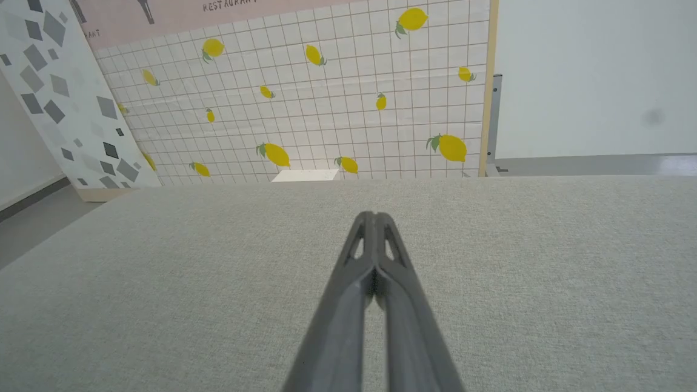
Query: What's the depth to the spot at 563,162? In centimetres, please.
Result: ~98.3 centimeters
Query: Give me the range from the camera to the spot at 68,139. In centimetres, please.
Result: ~127.1 centimeters
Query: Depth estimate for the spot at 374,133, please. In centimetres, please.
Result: ~92.3 centimeters
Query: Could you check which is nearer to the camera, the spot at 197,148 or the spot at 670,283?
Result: The spot at 670,283
